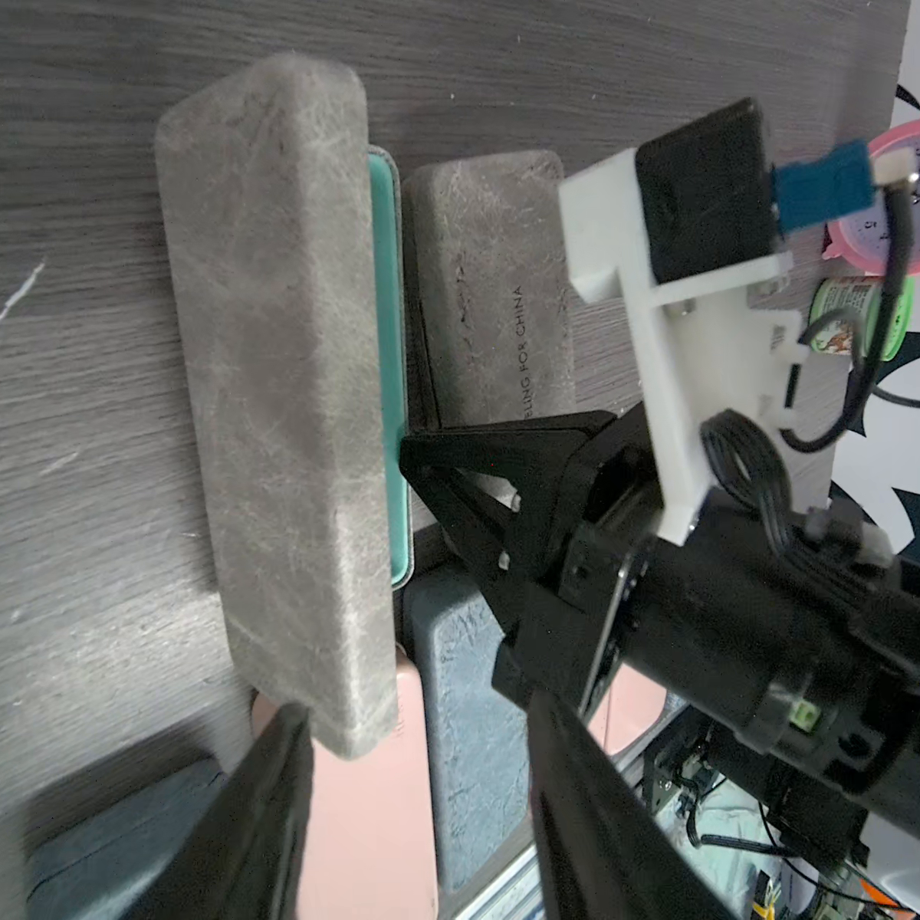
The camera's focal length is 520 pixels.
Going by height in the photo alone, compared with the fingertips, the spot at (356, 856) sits lower.
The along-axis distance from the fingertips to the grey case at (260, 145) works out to 0.067 m.
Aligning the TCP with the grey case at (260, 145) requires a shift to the left.
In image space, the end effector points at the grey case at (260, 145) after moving up.
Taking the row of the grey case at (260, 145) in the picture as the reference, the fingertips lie below it.
